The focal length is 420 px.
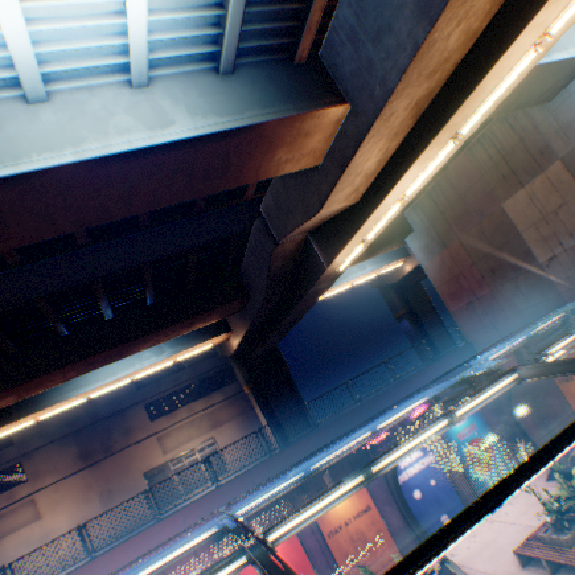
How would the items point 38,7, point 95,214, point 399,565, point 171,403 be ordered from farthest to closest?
point 171,403 → point 95,214 → point 38,7 → point 399,565

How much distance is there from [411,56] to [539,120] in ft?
36.9

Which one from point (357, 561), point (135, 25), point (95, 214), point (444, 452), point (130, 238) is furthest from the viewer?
point (444, 452)

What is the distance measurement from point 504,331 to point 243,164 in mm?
16570

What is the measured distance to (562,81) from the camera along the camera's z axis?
566 inches

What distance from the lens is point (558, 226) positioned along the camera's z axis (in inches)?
657

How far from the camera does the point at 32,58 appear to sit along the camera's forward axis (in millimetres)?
6758

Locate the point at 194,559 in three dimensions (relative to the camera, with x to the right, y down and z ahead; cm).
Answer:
(-347, 1025, 1526)

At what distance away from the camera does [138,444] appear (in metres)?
34.7

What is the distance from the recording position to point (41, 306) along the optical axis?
46.4 feet

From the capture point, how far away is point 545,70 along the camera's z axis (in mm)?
12984

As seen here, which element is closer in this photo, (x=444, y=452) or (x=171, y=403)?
(x=444, y=452)

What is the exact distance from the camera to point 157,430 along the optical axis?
35.6m

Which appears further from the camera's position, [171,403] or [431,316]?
[171,403]

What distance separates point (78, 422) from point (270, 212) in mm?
28999

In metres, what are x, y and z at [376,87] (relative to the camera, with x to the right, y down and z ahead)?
(1.77, -3.95, 8.71)

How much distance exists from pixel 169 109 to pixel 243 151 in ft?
5.62

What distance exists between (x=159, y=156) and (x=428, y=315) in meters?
29.4

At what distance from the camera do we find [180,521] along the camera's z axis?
1568cm

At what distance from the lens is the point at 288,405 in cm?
2775

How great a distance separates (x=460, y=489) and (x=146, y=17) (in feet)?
69.3

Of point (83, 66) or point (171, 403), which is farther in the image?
point (171, 403)

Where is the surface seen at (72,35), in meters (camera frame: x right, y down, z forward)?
(-3.44, -4.01, 7.13)
